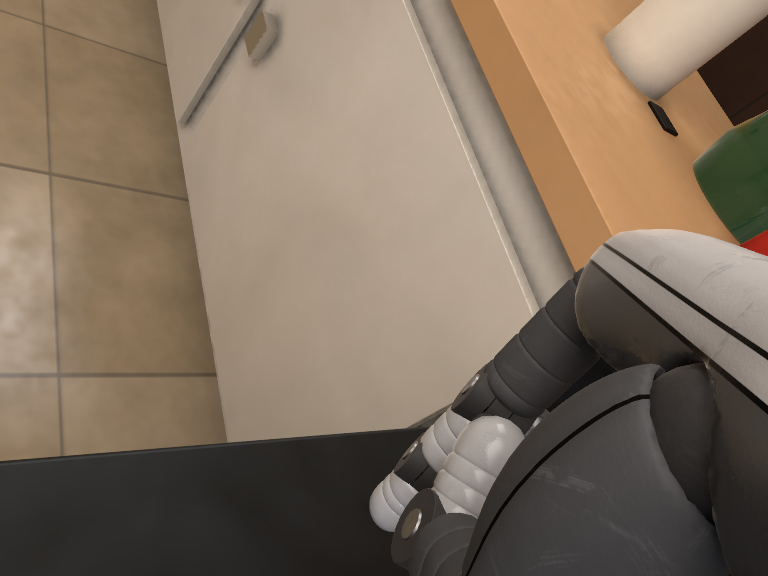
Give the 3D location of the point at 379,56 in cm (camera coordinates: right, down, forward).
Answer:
(-0.6, -33.1, 88.0)

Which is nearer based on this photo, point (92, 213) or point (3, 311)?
point (3, 311)

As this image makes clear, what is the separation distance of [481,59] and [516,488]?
692 millimetres

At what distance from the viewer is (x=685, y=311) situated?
0.089 metres

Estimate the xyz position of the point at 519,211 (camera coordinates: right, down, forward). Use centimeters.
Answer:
(15.3, -8.7, 69.8)

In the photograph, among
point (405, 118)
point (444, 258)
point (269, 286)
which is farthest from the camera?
point (269, 286)

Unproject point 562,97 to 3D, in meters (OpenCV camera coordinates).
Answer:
(0.196, -0.209, 0.676)

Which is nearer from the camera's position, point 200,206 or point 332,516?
point 332,516

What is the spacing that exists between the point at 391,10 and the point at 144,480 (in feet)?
2.704

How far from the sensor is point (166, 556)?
175mm

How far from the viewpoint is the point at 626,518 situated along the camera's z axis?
0.076 m

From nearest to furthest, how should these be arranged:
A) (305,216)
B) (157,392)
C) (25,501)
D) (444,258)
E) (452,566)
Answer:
1. (452,566)
2. (25,501)
3. (444,258)
4. (305,216)
5. (157,392)

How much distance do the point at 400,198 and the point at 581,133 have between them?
0.253 m

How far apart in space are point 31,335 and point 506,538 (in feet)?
3.913

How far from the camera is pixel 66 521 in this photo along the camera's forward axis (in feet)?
0.539

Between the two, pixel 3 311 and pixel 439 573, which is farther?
pixel 3 311

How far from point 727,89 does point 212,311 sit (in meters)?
1.515

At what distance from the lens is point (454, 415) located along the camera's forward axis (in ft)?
0.494

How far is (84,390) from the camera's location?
1100 mm

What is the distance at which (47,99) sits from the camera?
4.479 ft

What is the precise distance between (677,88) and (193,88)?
0.998 meters

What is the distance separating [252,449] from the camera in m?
0.209

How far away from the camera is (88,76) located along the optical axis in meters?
1.472
